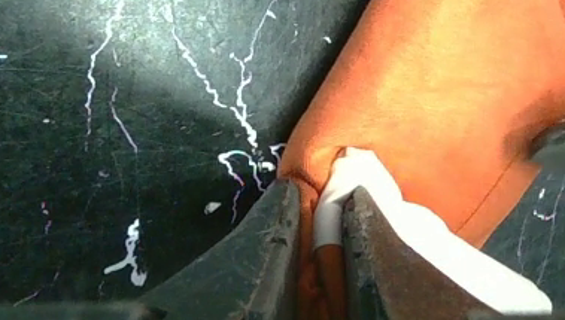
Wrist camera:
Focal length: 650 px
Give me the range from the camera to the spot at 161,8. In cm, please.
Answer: 11.7
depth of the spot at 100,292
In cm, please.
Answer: 13.5
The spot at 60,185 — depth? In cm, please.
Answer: 12.0
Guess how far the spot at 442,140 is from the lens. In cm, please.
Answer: 16.0
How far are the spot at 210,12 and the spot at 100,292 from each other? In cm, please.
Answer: 6.1
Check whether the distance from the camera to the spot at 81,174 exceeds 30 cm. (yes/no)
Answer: no
